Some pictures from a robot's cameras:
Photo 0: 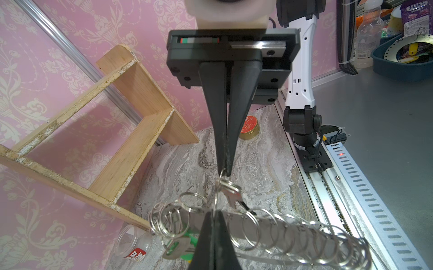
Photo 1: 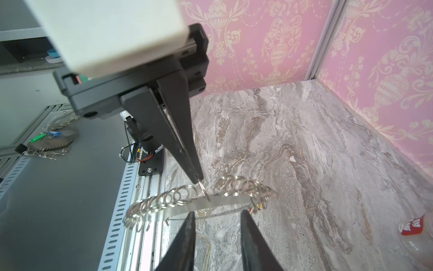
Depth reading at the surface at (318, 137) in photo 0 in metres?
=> 0.476m
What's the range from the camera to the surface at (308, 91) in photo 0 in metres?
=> 0.367m
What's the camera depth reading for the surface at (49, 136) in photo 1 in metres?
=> 0.579m
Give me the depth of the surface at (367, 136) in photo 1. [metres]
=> 0.510m
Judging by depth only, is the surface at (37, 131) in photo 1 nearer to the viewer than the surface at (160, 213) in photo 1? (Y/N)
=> N
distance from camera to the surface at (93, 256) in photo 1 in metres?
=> 0.334m
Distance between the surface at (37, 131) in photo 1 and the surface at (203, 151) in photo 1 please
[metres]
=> 0.684m
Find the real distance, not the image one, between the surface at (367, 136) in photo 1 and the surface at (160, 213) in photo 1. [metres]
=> 0.673m
